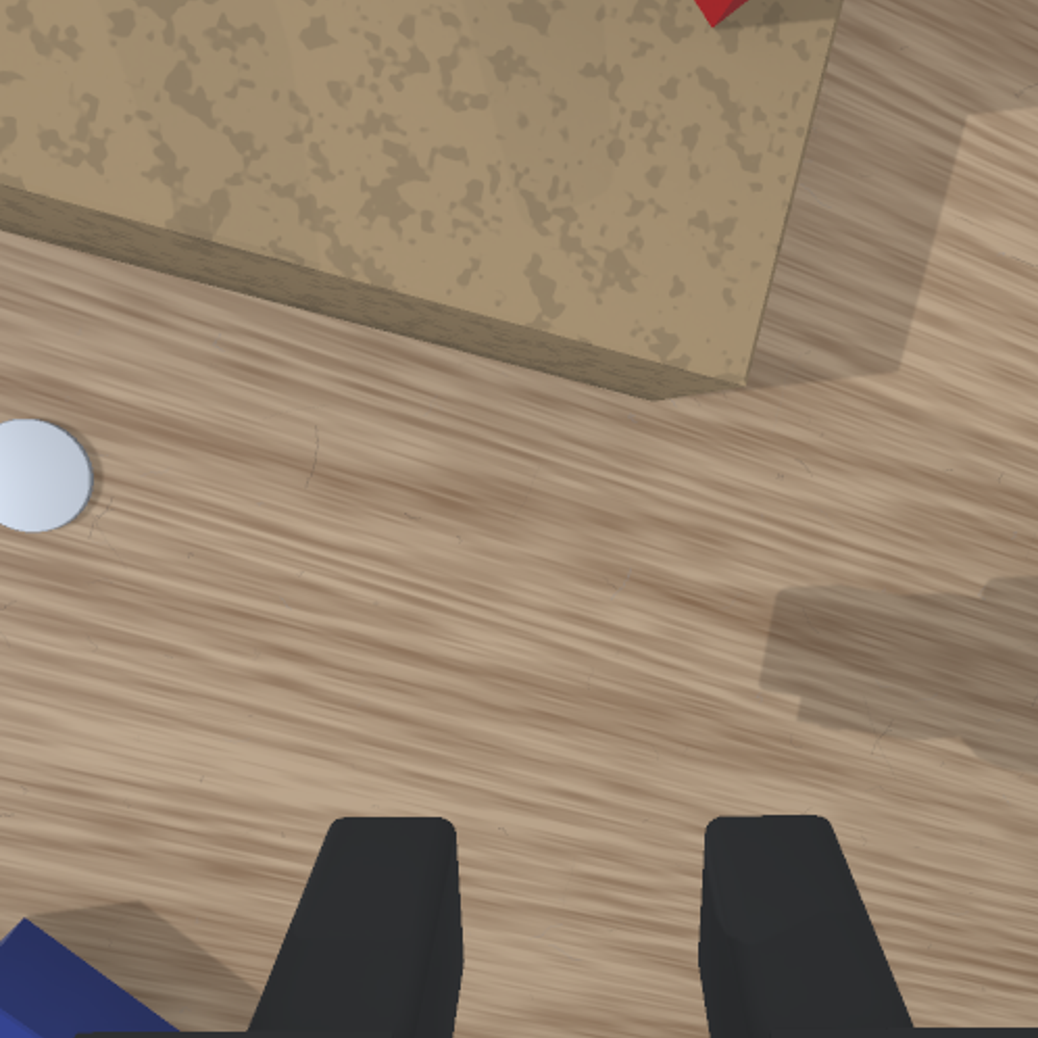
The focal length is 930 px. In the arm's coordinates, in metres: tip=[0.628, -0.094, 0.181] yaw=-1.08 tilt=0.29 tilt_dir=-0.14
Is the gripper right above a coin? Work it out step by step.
Coin: pixel (42, 476)
Where the gripper would land: (503, 684)
Error right in the image ~ -0.081 m
Error up in the image ~ 0.043 m
Image right, in the arm's axes = (cos(yaw), sin(yaw)) = (cos(-1.08), sin(-1.08)) = (0.471, -0.882)
Image up, in the arm's axes = (-sin(yaw), cos(yaw)) = (0.882, 0.471)
Move = error right * image right + error up * image up = -0.081 * (0.471, -0.882) + 0.043 * (0.882, 0.471) = (0.000, 0.092) m
Goal = tip + move = (0.628, -0.094) + (0.000, 0.092) = (0.628, -0.002) m
Length of the move = sqrt(0.000**2 + 0.092**2) = 0.092 m
Lined up (within 0.02 m)? 0.092 >= 0.02, so no
